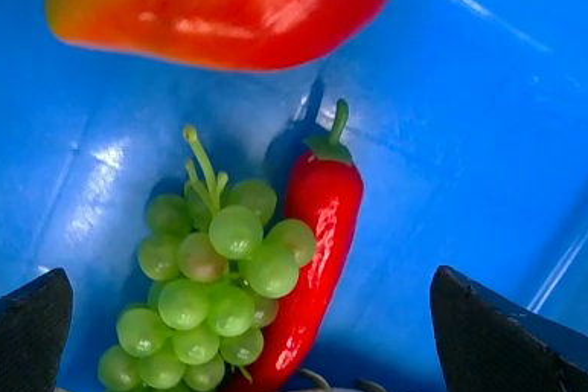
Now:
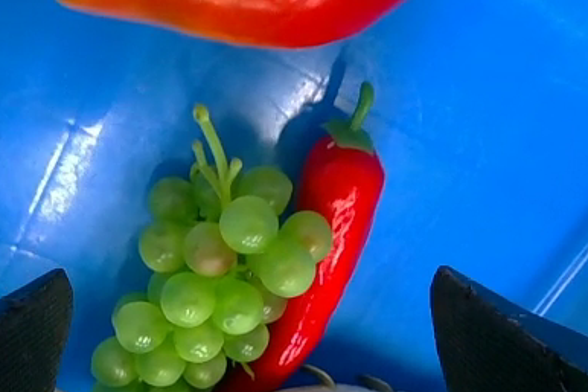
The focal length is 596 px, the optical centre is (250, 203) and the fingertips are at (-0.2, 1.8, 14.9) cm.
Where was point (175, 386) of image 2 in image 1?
[177, 389]
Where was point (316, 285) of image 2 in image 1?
[303, 288]
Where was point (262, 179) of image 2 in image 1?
[249, 191]
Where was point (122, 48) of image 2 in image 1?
[116, 77]
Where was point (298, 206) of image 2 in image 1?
[283, 215]
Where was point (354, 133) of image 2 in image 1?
[332, 146]
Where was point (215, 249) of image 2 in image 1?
[206, 256]
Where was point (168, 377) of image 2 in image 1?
[169, 379]
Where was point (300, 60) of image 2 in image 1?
[281, 82]
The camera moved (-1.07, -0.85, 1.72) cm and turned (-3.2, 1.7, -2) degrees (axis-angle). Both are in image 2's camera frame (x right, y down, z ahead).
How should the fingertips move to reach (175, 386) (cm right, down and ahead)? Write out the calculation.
In image 1: (177, 389)
Lens distortion: small
With the camera's turn undone = (177, 389) rotated by (3.2, -1.7, 2) degrees = (154, 351)
Disparity in y = 351 - 386 = -35 px
Pixels from centre = 351 - 203 = 148 px
Depth = (focal length * move down - pixels from centre * move ahead) / disparity = (596 * (-0.85) - 148 * 1.72) / (-35) = (-506.6 - 254.56) / (-35) = -761.16 / (-35) = 21.7 cm
Right of the camera = (x - centre x) * depth / focal length = (175 - 250) * 21.7 / 596 = -2.7 cm
Down from the camera = (y - centre y) * depth / focal length = (386 - 203) * 21.7 / 596 = 6.7 cm
From the fingertips = (right, down, depth) - fingertips = (-2.7, 6.7, 21.7) - (-0.2, 1.8, 14.9) = (-2.5, 4.9, 6.8) cm
Is that point where the fingertips would close? no
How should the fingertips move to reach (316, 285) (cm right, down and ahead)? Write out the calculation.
In image 1: (303, 288)
Lens distortion: small
With the camera's turn undone = (303, 288) rotated by (3.2, -1.7, 2) degrees = (283, 256)
Disparity in x = 283 - 316 = -33 px
Pixels from centre = 283 - 250 = 33 px
Depth = (focal length * move right - pixels from centre * move ahead) / disparity = (596 * (-1.07) - 33 * 1.72) / (-33) = (-637.72 - 56.76) / (-33) = -694.48 / (-33) = 21.0 cm
Right of the camera = (x - centre x) * depth / focal length = (316 - 250) * 21.0 / 596 = 2.3 cm
Down from the camera = (y - centre y) * depth / focal length = (285 - 203) * 21.0 / 596 = 2.9 cm
From the fingertips = (right, down, depth) - fingertips = (2.3, 2.9, 21.0) - (-0.2, 1.8, 14.9) = (2.5, 1.1, 6.1) cm
Is that point where the fingertips would close? no
